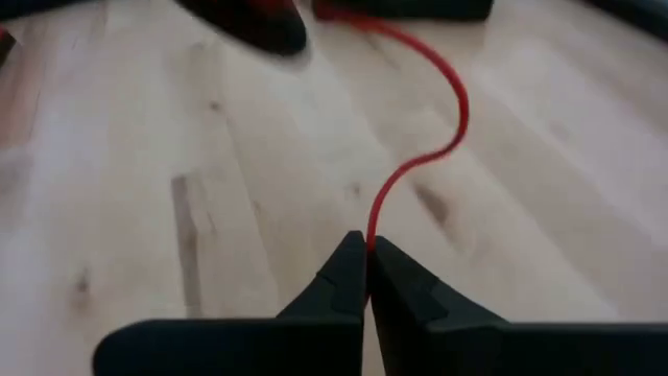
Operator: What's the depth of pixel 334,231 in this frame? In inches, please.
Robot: about 7.0 in
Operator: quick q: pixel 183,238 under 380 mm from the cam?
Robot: yes
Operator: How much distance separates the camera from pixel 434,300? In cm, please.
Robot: about 6.5 cm
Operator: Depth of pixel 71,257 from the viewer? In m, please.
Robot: about 0.185 m
